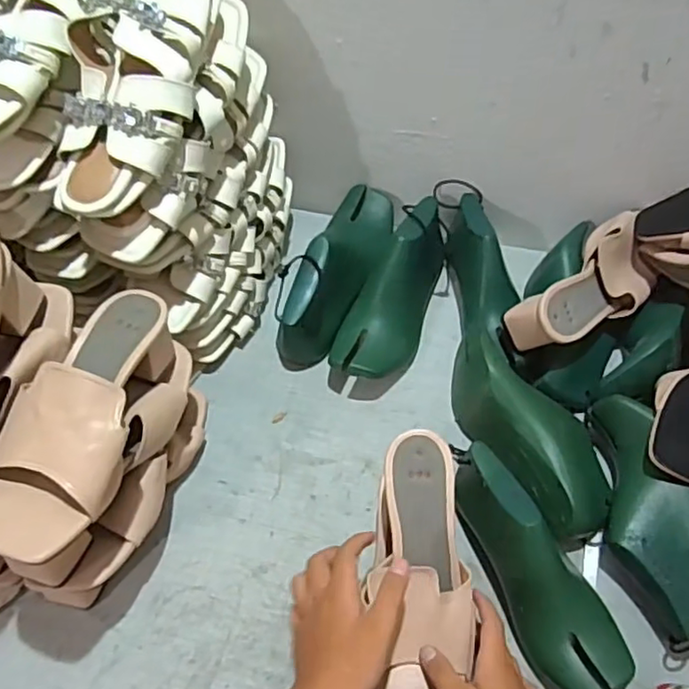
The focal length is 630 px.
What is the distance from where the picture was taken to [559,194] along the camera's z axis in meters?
0.705

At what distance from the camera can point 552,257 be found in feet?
2.308

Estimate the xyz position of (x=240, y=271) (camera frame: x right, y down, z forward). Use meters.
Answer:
(-0.108, -0.073, 0.672)

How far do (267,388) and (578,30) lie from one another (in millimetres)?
445

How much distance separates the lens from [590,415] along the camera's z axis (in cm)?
61.8

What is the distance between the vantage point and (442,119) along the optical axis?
2.229 feet

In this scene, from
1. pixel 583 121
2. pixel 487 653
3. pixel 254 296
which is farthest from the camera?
pixel 254 296

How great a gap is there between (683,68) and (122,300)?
53.4 cm

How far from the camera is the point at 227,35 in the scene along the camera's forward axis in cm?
58.8

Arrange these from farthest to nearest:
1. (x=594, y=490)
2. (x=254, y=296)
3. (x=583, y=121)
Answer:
(x=254, y=296), (x=583, y=121), (x=594, y=490)

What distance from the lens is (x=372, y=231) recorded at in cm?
74.7

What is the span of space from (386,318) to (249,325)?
152 millimetres

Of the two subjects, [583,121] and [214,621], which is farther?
[583,121]

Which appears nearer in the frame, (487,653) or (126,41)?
(487,653)

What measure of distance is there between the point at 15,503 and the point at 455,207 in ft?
1.778

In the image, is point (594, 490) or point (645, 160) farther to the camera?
point (645, 160)

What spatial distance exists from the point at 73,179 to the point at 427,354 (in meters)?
0.383

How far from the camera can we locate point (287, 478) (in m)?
0.625

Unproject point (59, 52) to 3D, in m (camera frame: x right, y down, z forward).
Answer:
(-0.225, -0.227, 0.540)

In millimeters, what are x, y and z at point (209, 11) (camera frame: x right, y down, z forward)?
(-109, -267, 552)

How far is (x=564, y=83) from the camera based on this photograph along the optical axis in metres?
0.615

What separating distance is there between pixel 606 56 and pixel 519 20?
0.277ft

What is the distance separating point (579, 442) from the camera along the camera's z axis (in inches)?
23.33
